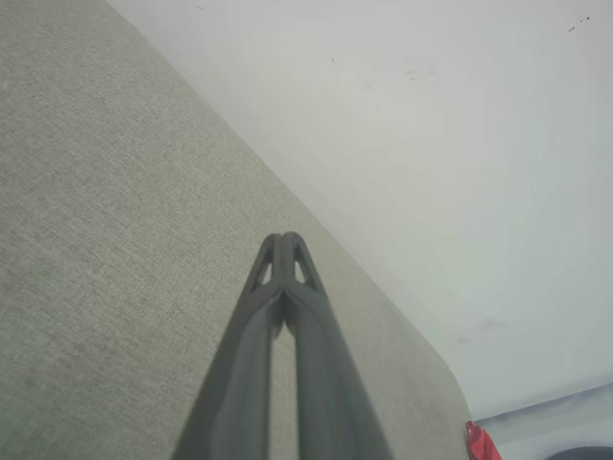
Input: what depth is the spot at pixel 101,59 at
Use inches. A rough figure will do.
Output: About 10 inches.
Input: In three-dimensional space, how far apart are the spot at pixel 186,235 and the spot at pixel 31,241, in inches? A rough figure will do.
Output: About 4 inches.
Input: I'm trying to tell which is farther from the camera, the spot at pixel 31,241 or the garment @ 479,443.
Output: The garment @ 479,443.
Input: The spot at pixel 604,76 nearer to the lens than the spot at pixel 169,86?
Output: No.
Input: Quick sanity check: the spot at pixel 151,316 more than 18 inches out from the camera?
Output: No.
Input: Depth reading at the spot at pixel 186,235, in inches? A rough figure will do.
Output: About 9 inches.
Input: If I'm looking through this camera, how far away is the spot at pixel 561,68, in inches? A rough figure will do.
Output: About 21 inches.
